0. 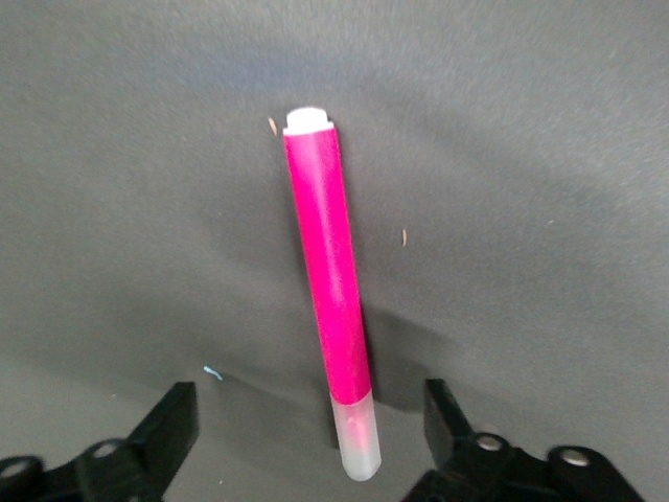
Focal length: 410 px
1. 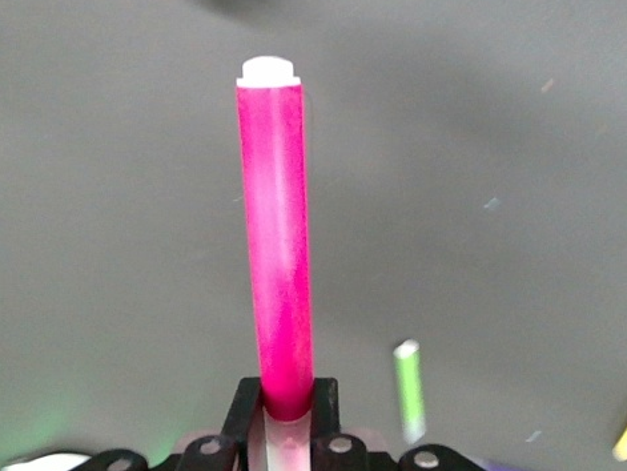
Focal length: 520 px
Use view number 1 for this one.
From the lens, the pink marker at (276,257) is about 12.7 centimeters away.
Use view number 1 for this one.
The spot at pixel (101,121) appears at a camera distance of 40.1 centimeters.
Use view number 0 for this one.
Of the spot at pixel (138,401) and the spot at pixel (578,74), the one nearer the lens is the spot at pixel (578,74).
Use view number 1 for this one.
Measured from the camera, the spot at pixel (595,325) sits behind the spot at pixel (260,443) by 31.5 centimeters.
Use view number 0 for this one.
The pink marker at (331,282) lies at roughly 12.8 centimeters from the camera.
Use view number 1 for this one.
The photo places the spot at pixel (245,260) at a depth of 45.9 centimeters.
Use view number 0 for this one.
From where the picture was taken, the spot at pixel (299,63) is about 12.2 centimeters away.
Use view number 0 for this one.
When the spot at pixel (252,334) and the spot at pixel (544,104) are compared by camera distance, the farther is the spot at pixel (252,334).
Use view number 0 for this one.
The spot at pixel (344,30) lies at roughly 11.8 centimeters from the camera.
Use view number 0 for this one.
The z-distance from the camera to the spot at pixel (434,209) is 13.3 centimeters.
